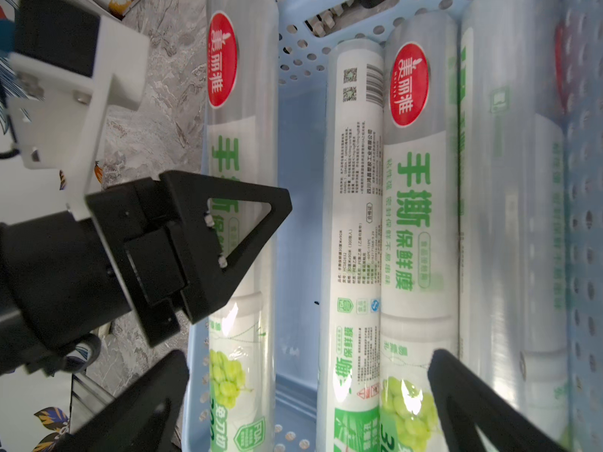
<question>How far in front of the tool tip does the plastic wrap at (243,22) sit along the approach axis, ignoring sideways offset? (in cm)</question>
<answer>13.8</answer>
<question>How much up-down offset separates the plastic wrap at (243,22) from the TCP's approach line in the tool frame? (in cm)</question>
<answer>12.3 up</answer>
<question>Does reaching the plastic wrap at (243,22) mean moving the hand left or right?</question>
<answer>left</answer>
